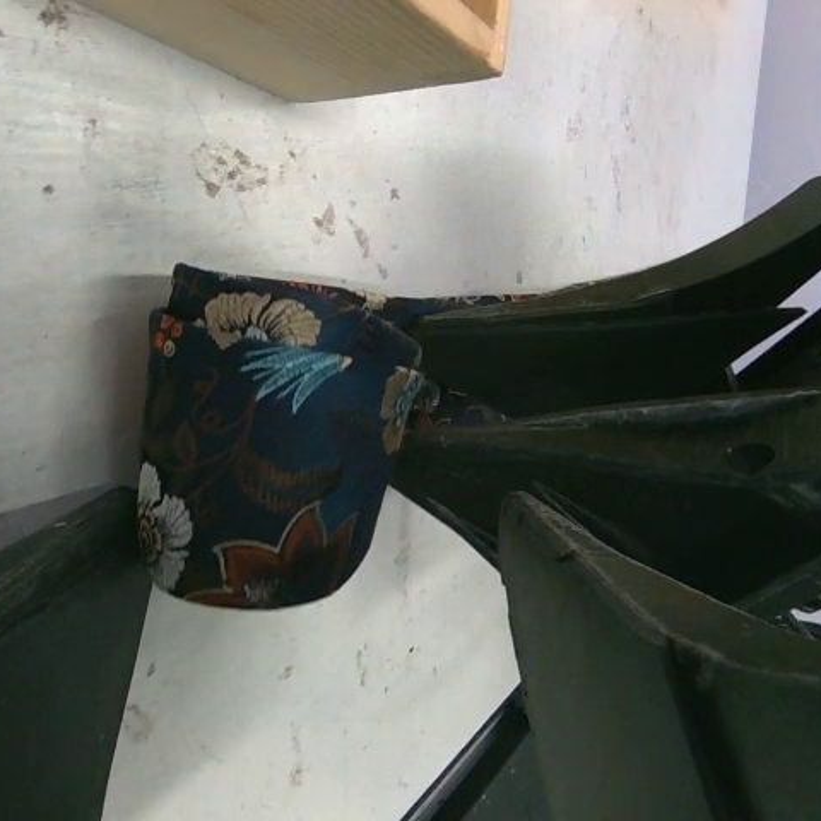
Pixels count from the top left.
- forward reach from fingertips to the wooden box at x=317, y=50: 6.2 cm
